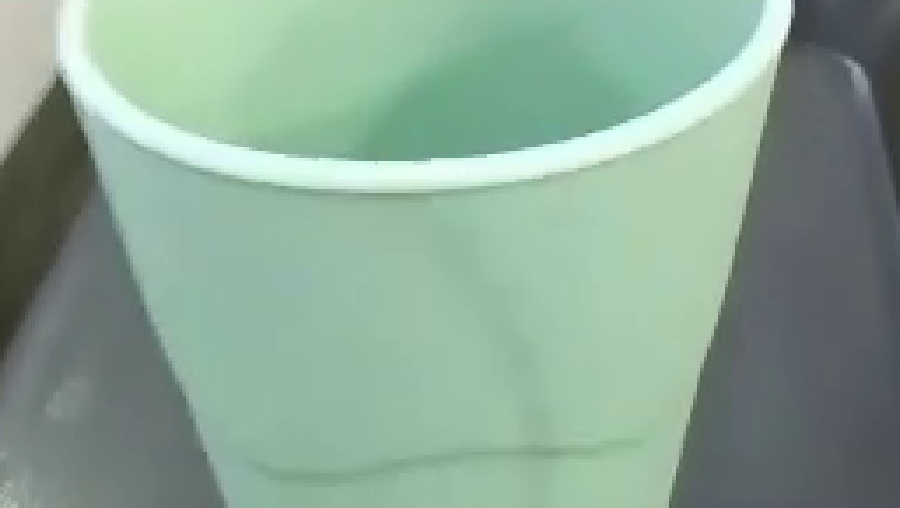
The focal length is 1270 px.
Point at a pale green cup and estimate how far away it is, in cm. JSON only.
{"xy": [421, 96], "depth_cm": 19.2}
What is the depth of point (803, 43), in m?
0.428
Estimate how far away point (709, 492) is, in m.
0.287
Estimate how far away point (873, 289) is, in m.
0.334
